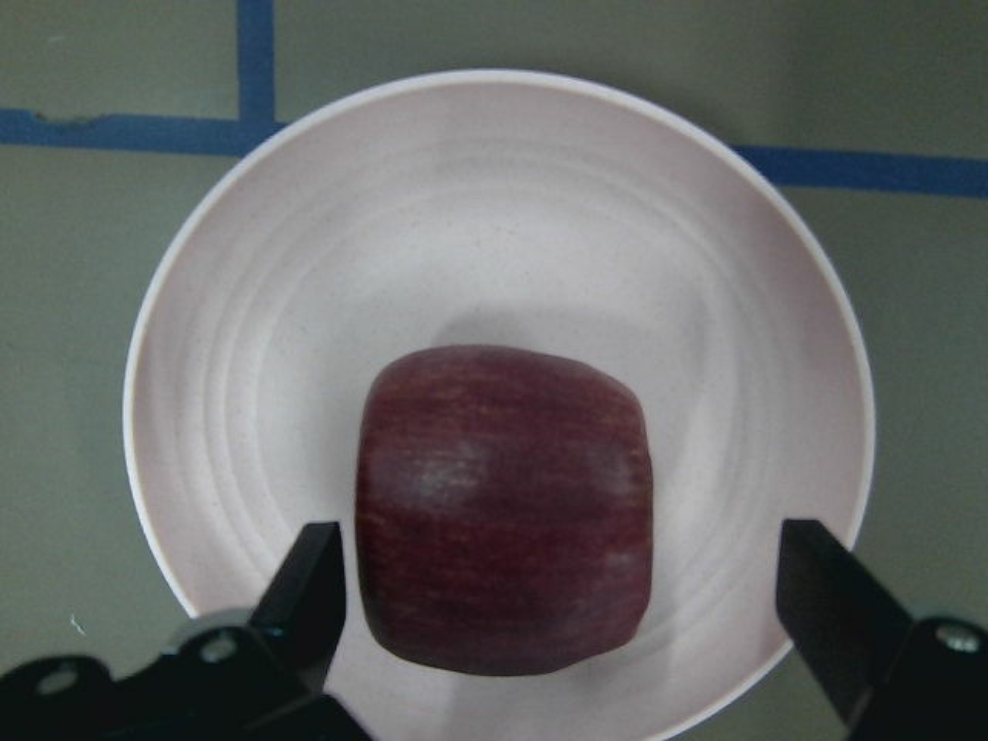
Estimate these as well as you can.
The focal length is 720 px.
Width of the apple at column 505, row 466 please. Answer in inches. 2.3 inches.
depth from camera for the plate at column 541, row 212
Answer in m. 0.195 meters.
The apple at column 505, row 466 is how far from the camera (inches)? 5.5 inches.
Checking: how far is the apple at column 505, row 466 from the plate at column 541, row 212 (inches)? 3.2 inches.
